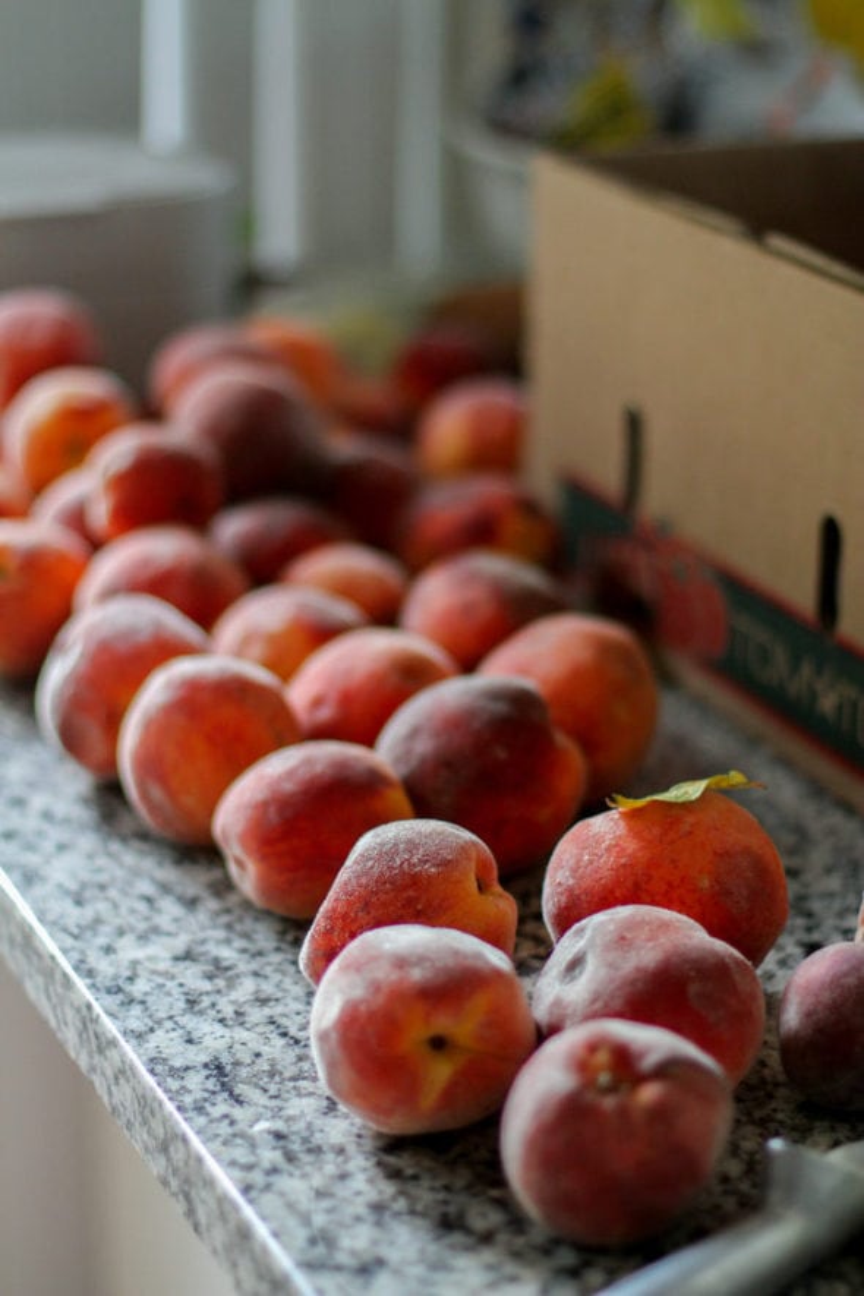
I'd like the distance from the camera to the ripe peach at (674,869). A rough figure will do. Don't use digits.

Seventy-six centimetres.

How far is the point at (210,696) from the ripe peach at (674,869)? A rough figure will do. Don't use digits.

Eighteen centimetres.

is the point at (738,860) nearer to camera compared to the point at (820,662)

Yes.

